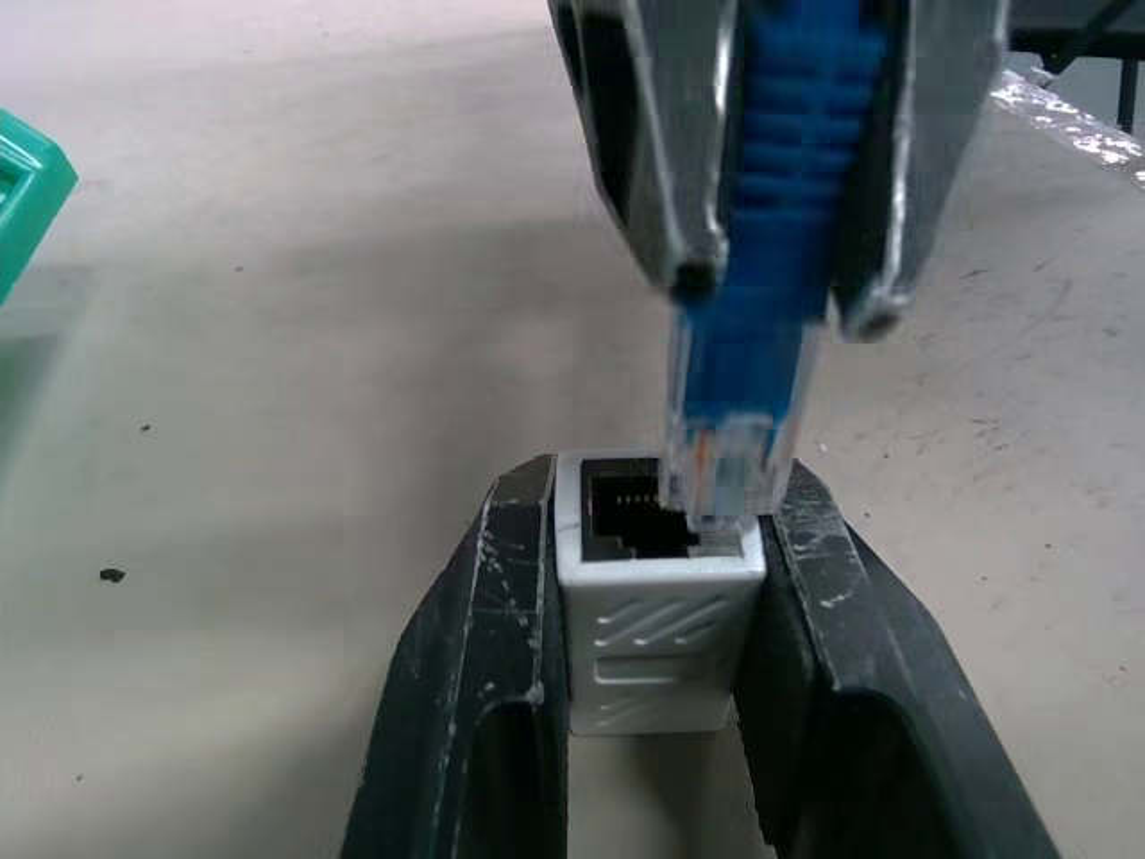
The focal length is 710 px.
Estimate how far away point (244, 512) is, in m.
0.107
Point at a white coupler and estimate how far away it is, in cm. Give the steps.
Pixel: (652, 609)
Edge pixels: (560, 594), (757, 594)
Size in the image = 757 - 560 = 197 px
Actual size: about 1.9 cm
Distance = focal length * actual size / size in the image = 710 * 1.9 / 197 = 6.8 cm
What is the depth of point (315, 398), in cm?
12.3
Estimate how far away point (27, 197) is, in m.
0.127
